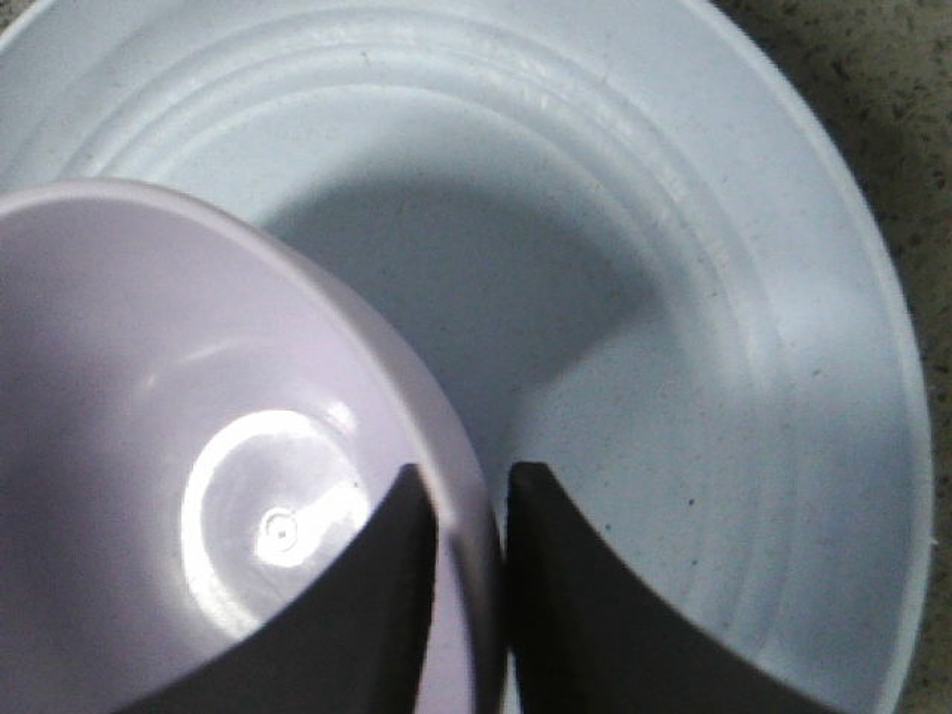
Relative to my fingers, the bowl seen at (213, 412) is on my left.
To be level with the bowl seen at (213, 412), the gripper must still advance 0.042 m.
